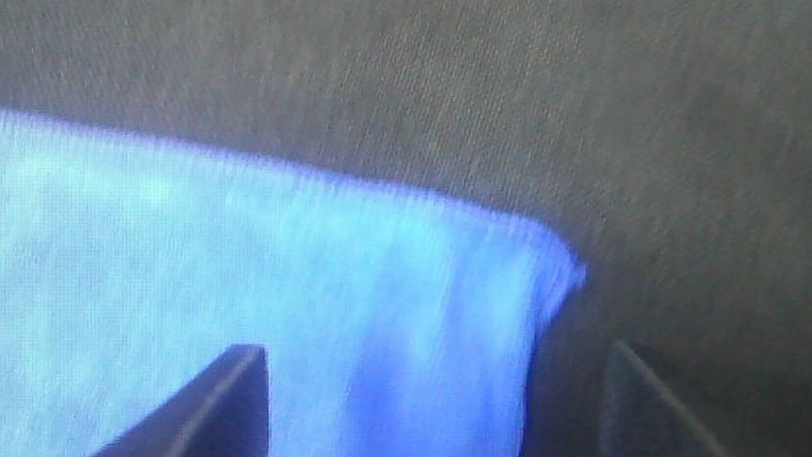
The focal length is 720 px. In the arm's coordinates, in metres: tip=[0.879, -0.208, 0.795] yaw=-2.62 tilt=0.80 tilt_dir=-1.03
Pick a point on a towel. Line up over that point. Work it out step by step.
Towel: at (133, 255)
Where the gripper would land: (433, 425)
Offset right in the picture ≈ -0.068 m
Offset up in the picture ≈ 0.038 m
Picture right, in the arm's axes = (cos(yaw), sin(yaw)) = (cos(-2.62), sin(-2.62)) = (-0.867, -0.498)
Picture up, in the arm's axes = (-sin(yaw), cos(yaw)) = (0.498, -0.867)
Move = offset right × picture right + offset up × picture up = -0.068 × (-0.867, -0.498) + 0.038 × (0.498, -0.867) = (0.078, 0.001) m
Goal = tip + move = (0.879, -0.208) + (0.078, 0.001) = (0.957, -0.207) m
Distance to move = √(0.078² + 0.001²) = 0.078 m
Lined up already (within 0.02 m)? 0.078 ≥ 0.02, so no
